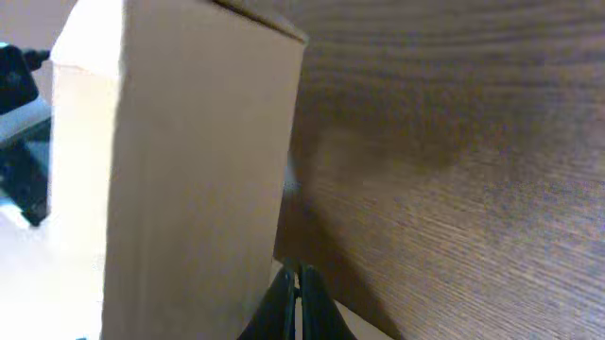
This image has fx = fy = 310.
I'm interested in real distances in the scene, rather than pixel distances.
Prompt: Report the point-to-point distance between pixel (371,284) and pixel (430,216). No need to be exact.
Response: Somewhere around 5 cm.

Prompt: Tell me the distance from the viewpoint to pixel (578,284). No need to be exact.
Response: 10 cm or so.

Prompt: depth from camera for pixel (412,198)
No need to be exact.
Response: About 14 cm from the camera.

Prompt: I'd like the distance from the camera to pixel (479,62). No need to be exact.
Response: About 11 cm from the camera.

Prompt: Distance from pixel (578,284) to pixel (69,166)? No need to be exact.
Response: It's about 29 cm.

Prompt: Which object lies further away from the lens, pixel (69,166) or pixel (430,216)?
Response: Pixel (69,166), by depth.

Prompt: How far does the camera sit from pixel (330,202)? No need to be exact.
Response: Somewhere near 18 cm.

